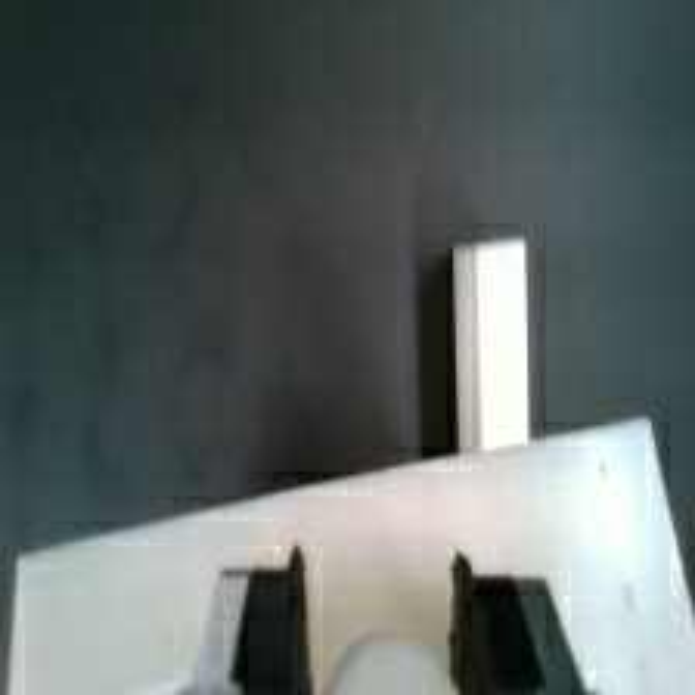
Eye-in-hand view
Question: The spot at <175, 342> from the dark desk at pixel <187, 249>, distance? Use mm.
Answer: Roughly 24 mm

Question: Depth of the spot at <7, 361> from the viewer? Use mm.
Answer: Roughly 209 mm

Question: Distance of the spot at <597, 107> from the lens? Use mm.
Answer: Roughly 233 mm

